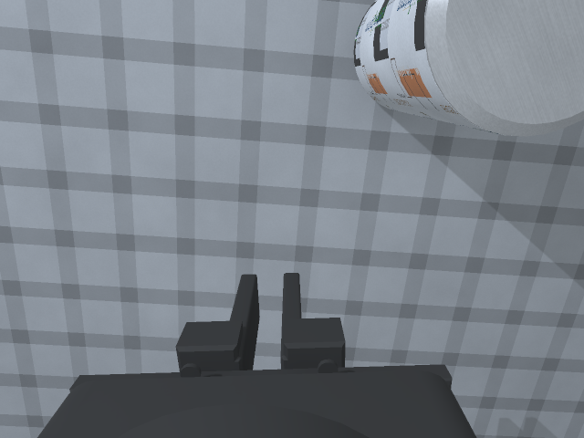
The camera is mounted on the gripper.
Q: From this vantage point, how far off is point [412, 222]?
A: 25.1 centimeters
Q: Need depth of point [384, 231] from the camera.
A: 25.3 centimeters
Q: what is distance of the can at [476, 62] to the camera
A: 10.6 centimeters
